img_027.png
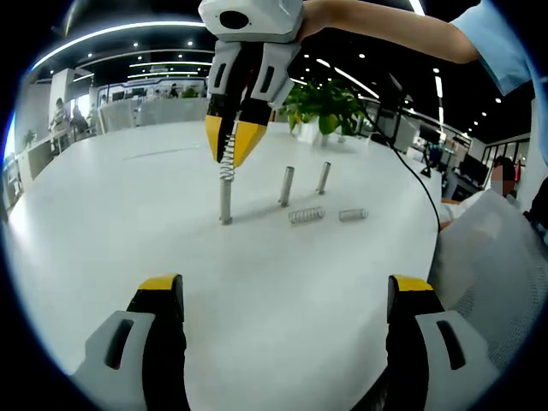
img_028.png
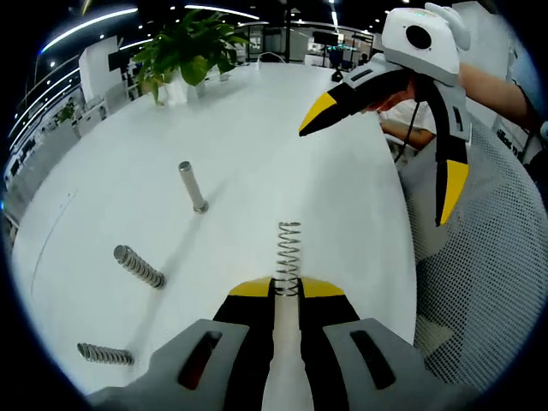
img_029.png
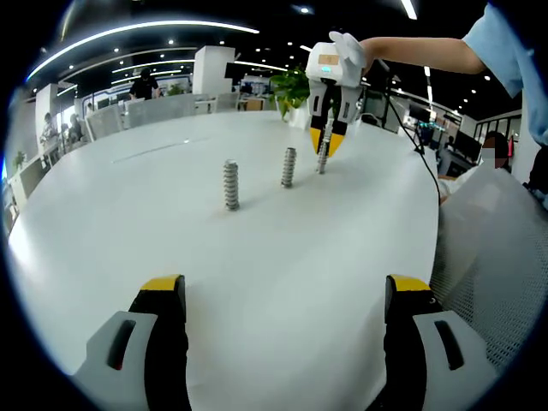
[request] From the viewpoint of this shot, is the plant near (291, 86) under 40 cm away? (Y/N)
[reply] N
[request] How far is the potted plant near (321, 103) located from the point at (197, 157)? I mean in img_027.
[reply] It comes to 47.8 cm.
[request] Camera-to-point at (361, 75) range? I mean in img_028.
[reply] Maybe 13.2 cm.
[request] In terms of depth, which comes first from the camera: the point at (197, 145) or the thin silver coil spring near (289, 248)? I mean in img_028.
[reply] Pretty sure it's the thin silver coil spring near (289, 248).
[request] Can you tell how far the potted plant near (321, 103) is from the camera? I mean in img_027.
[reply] Depth: 59.5 cm.
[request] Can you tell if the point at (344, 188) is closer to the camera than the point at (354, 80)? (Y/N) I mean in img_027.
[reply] Y
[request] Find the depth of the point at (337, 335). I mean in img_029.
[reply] The point at (337, 335) sits about 9.8 cm away.
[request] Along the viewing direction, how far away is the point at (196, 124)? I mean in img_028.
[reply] It's 33.0 cm away.
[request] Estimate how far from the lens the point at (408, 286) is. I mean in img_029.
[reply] The camera is 7.5 cm from the point at (408, 286).
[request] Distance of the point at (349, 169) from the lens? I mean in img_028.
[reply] Somewhere near 23.9 cm.
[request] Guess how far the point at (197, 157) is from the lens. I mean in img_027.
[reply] Estimated at 40.3 cm.
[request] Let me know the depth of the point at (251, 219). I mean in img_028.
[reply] The depth is 17.8 cm.
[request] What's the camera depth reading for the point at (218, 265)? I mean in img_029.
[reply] About 14.4 cm.
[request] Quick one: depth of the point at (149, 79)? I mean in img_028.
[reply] 35.9 cm from the camera.
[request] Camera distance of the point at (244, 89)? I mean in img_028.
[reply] About 52.2 cm.
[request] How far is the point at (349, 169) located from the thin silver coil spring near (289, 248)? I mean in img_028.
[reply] approx 14.8 cm
